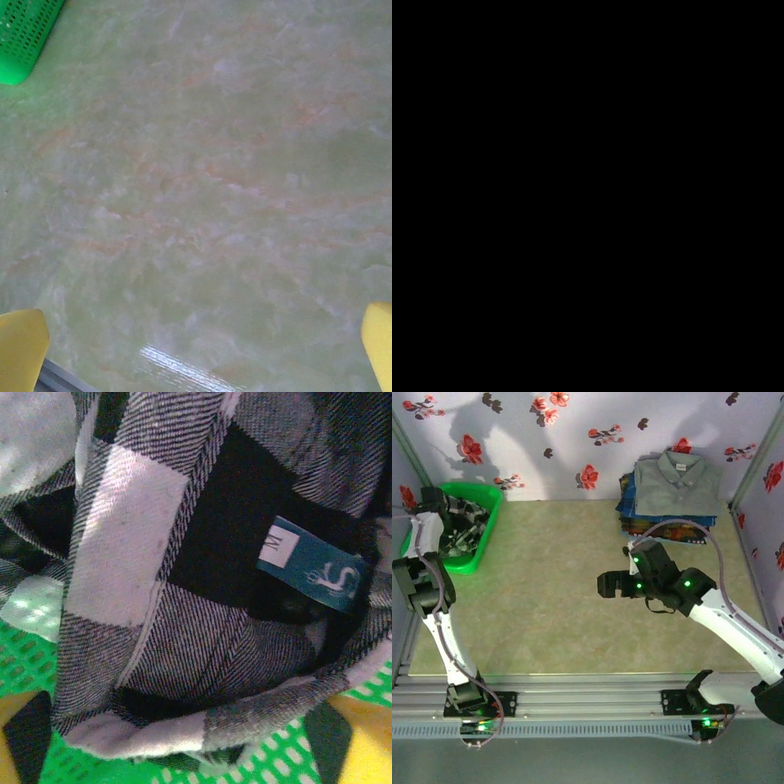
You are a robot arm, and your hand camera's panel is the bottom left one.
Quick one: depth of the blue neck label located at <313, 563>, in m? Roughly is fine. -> Its depth is about 0.09 meters.
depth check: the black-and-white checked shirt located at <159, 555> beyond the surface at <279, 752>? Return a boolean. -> False
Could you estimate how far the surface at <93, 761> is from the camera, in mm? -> The surface at <93, 761> sits about 167 millimeters away.
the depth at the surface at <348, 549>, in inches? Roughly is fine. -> The camera is 4 inches from the surface at <348, 549>.
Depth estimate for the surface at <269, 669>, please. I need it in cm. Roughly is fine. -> That's 9 centimeters.
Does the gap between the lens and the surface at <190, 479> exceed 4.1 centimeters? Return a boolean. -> True
